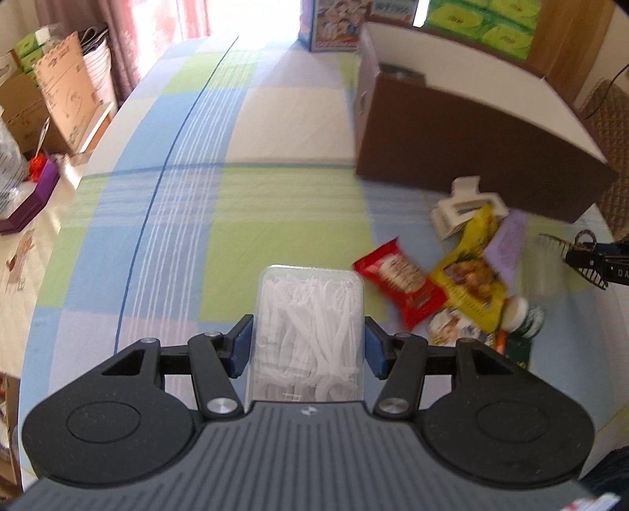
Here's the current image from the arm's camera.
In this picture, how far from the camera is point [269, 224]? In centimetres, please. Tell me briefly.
Approximately 26.8 centimeters.

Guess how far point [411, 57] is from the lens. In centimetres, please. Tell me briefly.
It's 37.0 centimeters away.

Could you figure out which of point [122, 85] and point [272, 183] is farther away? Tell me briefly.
point [122, 85]

